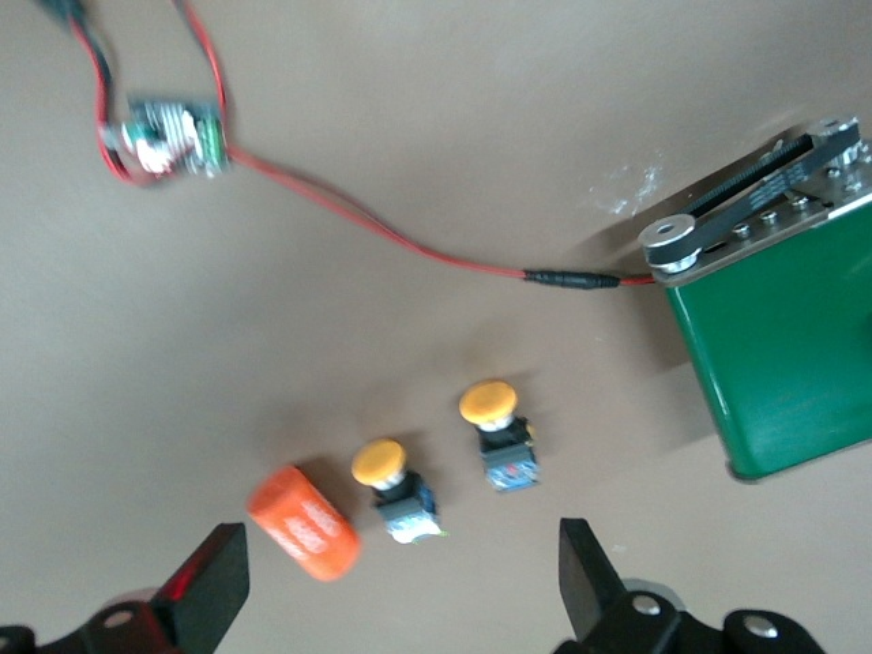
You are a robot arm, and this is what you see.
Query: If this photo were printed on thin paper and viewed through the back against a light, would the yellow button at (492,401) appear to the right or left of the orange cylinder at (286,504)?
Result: Left
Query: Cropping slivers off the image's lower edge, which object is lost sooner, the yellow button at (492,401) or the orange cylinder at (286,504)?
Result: The orange cylinder
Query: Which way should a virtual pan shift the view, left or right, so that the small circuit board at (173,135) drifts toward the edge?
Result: Right
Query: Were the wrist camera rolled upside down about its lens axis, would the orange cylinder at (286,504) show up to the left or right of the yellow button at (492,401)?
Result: Right
